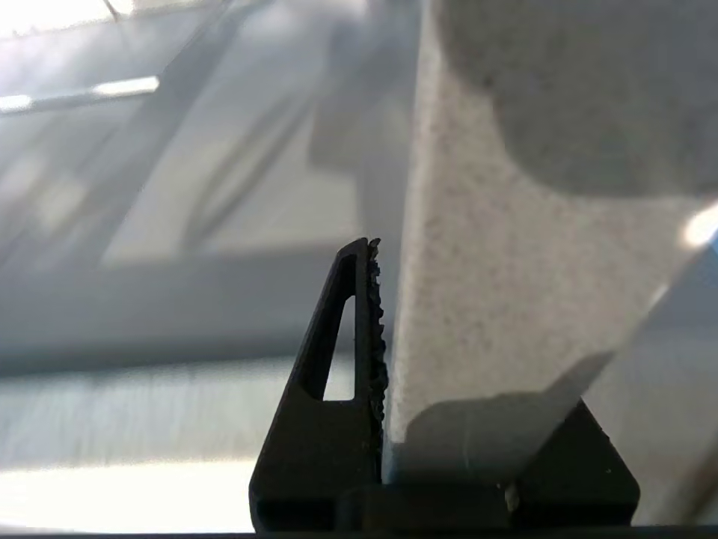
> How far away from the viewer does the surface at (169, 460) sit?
The estimated depth of the surface at (169, 460) from the camera is 15.1 cm.
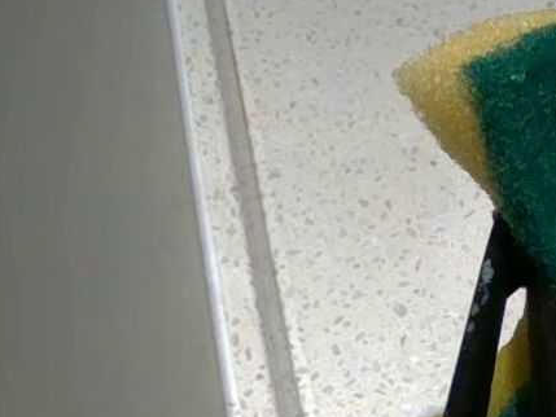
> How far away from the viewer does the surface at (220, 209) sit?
The estimated depth of the surface at (220, 209) from the camera is 30.4 cm.
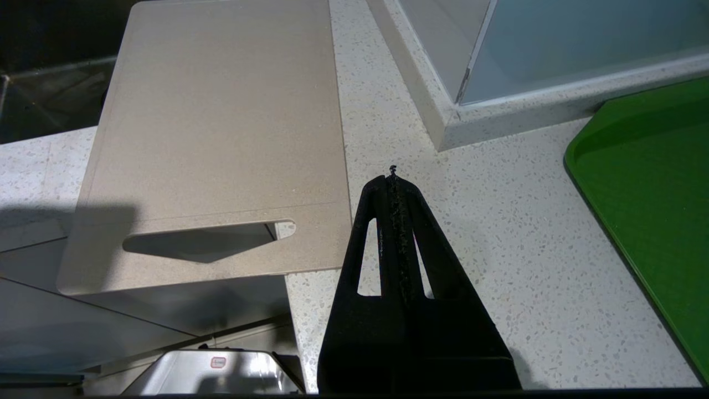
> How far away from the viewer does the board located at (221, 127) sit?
The estimated depth of the board located at (221, 127) from the camera is 37.7 cm.
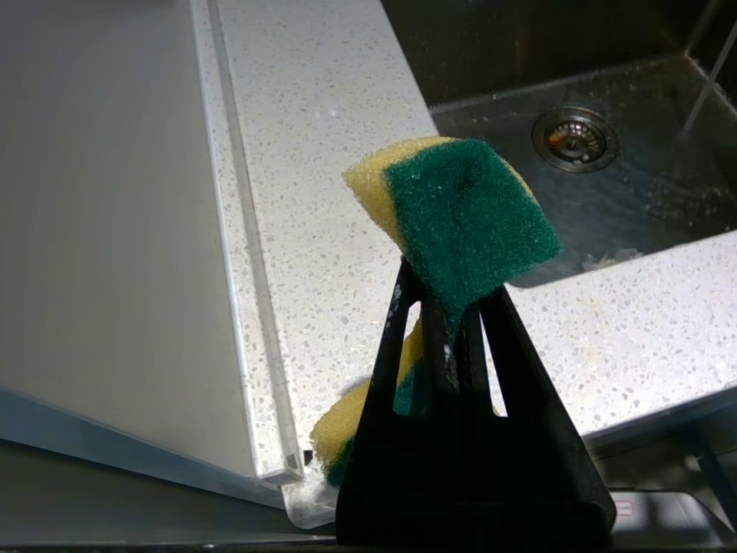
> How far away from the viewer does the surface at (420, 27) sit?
The estimated depth of the surface at (420, 27) from the camera is 59.1 cm.
